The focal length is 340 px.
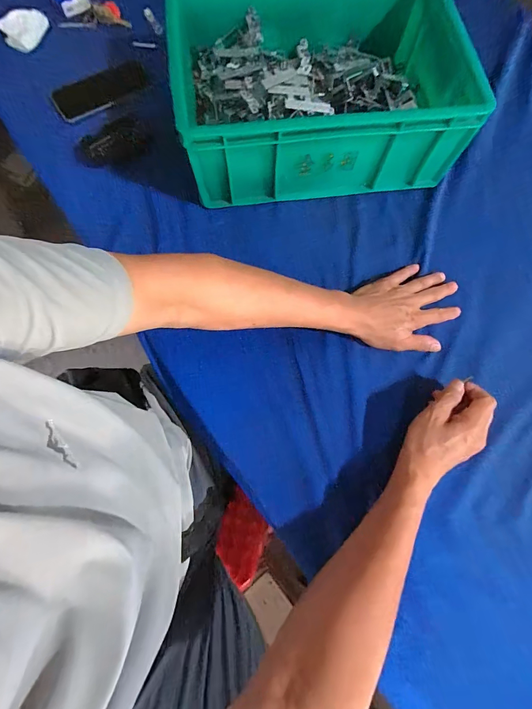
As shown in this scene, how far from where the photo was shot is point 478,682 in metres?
0.378

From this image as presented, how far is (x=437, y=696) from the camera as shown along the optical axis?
0.381m

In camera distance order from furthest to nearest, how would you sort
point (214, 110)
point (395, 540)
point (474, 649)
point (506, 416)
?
point (214, 110), point (506, 416), point (474, 649), point (395, 540)

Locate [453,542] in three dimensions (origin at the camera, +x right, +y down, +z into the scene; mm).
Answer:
(224, 217, 412)

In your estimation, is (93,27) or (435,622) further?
(93,27)

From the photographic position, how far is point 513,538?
0.409 metres

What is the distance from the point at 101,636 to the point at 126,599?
2.1 centimetres

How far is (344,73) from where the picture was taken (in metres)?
0.514

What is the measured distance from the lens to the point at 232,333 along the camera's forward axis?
45.4 cm

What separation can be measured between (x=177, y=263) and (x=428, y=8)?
609mm

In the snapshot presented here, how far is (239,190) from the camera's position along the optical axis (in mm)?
484

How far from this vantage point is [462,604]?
39.6cm

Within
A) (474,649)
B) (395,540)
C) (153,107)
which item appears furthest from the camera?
(153,107)

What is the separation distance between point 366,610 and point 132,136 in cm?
70.5

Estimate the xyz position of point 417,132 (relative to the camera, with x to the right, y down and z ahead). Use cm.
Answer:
(20.1, -30.0, 41.6)

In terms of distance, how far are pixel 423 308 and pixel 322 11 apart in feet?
1.650

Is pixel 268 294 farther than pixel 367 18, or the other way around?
pixel 367 18

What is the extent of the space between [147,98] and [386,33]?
16.76 inches

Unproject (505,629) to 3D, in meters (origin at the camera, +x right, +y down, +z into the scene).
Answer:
(0.263, 0.295, 0.385)

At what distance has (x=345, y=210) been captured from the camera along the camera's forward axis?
518 millimetres

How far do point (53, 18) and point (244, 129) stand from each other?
1.837ft

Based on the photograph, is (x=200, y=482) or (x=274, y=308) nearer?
(x=274, y=308)

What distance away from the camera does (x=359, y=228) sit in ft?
1.695
